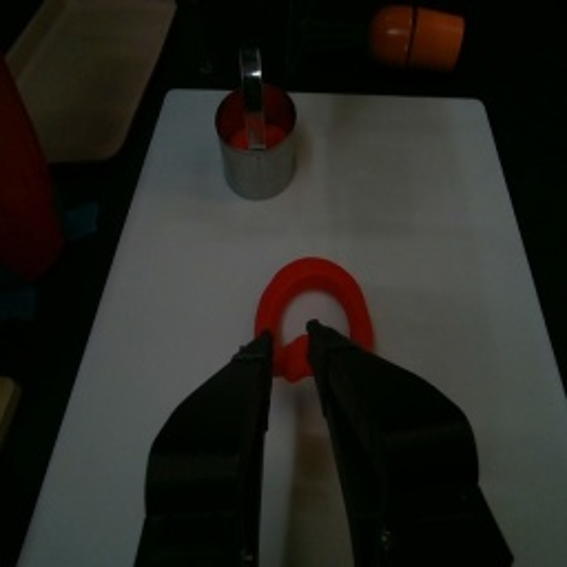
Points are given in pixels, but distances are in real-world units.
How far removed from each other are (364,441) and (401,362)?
0.113m

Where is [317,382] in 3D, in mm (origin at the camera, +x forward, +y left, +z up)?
(135, -13, -29)

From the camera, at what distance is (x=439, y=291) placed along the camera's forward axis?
8.10 inches

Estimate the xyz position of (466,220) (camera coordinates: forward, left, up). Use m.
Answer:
(0.228, -0.121, 0.032)

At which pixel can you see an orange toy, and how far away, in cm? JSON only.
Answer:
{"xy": [415, 34], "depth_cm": 28.2}

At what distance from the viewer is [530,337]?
0.628ft

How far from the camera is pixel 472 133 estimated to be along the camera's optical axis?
26.2 centimetres

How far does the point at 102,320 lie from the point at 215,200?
0.094m

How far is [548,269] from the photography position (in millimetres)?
211

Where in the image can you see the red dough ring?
(362, 300)

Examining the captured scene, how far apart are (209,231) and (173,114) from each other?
10.6cm

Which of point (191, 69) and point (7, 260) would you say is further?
point (191, 69)

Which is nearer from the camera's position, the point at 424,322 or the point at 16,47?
the point at 424,322

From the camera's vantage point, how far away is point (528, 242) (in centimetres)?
21.9

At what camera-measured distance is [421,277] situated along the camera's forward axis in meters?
0.210

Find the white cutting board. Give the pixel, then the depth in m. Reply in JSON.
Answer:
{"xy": [421, 335], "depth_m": 0.194}

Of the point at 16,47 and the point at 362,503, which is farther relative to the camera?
the point at 16,47

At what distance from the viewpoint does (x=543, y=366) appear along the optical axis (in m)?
0.184

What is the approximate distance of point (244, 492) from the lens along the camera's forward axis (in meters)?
0.073

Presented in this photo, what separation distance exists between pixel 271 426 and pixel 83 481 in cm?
9.6

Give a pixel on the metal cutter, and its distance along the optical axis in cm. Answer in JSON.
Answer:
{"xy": [264, 158], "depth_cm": 22.6}
